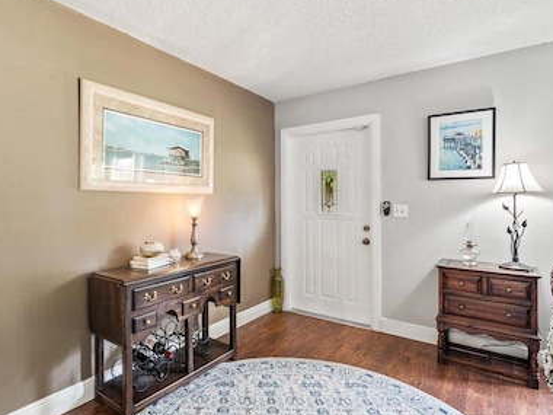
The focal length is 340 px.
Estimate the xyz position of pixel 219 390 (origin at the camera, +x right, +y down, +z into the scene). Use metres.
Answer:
(-0.39, 1.18, 2.12)

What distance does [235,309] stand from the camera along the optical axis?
102 inches

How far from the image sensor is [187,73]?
2.79 meters

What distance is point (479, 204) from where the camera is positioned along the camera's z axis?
123 inches

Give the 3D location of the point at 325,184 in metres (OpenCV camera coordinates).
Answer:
(0.47, -0.24, 3.82)

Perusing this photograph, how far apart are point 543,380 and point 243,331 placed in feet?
7.29

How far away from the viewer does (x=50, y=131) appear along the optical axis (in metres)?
1.80

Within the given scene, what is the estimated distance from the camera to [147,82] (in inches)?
95.3

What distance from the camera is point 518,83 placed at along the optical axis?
301cm

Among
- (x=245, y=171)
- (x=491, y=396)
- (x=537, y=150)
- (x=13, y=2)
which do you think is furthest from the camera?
(x=245, y=171)

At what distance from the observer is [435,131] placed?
326cm

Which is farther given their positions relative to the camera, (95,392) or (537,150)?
(537,150)

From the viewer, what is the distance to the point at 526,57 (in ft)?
9.80

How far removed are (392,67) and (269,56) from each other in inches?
44.5

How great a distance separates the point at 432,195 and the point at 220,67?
2185 mm

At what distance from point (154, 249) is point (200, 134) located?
1168 mm

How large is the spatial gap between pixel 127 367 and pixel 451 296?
239cm

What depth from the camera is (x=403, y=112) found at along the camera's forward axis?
11.2ft

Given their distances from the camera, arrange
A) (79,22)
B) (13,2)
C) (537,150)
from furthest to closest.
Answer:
(537,150) → (79,22) → (13,2)

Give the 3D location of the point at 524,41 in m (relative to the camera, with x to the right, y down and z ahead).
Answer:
(1.77, -1.21, 2.88)

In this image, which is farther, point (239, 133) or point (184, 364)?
point (239, 133)

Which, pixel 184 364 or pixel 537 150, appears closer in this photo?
pixel 184 364

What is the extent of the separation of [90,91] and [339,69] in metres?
2.13
